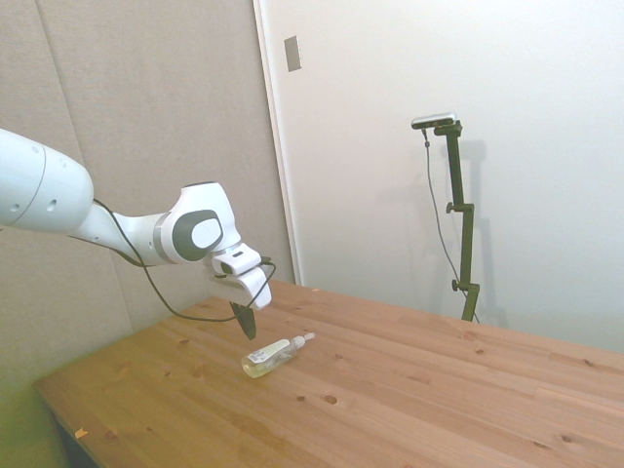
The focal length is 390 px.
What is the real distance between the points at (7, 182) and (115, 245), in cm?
25.7
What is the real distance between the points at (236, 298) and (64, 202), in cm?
38.3
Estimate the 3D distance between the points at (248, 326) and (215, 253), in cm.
18.4
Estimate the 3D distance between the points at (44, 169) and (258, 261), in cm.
38.1
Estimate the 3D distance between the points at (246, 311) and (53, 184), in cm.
44.4
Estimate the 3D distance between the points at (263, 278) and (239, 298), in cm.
7.8
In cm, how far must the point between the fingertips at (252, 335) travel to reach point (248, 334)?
1.6
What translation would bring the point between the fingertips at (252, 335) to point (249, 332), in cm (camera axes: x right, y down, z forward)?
-0.4, -1.1, -1.7
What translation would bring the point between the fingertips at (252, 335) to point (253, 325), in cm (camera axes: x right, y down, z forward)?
0.6, -2.6, -1.2
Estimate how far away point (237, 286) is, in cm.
76.8
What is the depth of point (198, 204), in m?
0.696
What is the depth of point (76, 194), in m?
0.491
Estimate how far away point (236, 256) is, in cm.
74.0
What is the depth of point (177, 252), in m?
0.648
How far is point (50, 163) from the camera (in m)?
0.466
